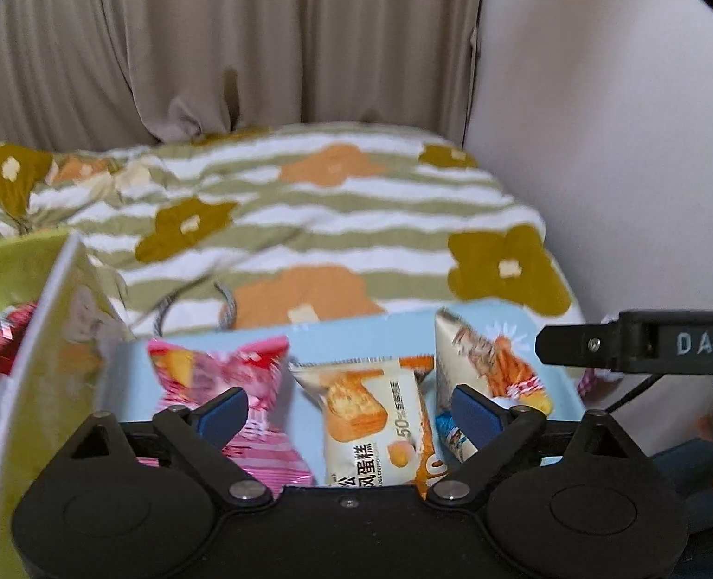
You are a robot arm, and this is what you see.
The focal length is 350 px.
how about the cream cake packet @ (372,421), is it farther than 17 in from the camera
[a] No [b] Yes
[a]
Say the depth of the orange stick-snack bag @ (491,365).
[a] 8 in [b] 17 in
[a]
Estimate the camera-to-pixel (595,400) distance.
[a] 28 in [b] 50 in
[a]
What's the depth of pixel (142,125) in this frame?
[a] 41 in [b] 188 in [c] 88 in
[a]
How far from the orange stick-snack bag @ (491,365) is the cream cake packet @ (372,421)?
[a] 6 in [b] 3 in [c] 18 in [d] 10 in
[b]
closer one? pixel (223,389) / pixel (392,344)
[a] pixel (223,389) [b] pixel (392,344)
[a]
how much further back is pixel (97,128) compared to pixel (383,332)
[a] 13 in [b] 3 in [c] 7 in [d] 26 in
[d]
